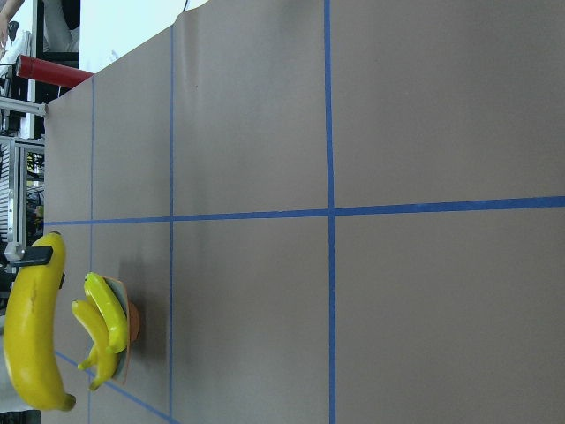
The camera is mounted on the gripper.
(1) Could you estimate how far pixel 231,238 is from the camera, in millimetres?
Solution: roughly 661 millimetres
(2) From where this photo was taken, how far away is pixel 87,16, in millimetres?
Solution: roughly 1308 millimetres
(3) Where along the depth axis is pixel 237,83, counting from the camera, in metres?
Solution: roughly 0.652 metres
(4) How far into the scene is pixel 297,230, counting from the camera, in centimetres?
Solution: roughly 56.4 centimetres
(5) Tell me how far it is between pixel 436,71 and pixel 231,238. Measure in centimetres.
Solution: roughly 38.7 centimetres
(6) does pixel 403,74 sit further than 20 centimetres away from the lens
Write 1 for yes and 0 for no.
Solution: 1
